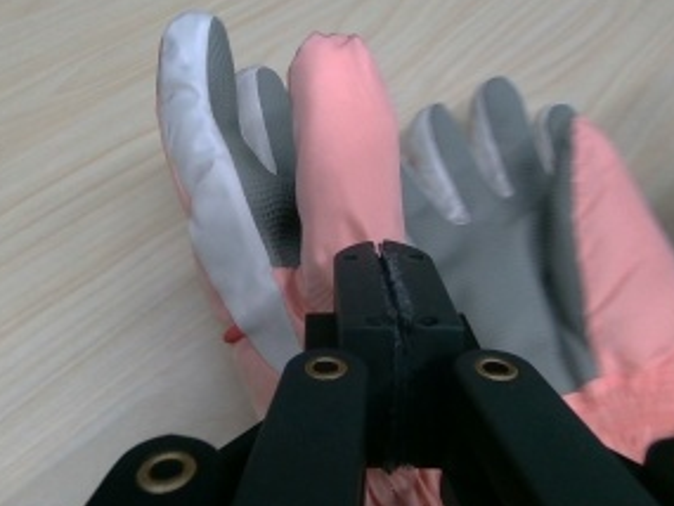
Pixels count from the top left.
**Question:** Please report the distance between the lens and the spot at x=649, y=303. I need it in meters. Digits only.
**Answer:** 0.182

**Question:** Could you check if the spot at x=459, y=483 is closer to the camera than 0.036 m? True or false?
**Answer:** False.

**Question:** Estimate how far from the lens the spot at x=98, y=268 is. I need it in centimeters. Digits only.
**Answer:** 21.4

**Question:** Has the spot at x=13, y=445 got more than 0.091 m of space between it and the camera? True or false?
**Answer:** True.

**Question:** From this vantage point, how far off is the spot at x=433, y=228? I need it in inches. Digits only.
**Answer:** 9.0

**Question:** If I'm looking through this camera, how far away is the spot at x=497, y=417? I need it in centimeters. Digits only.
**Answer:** 6.2

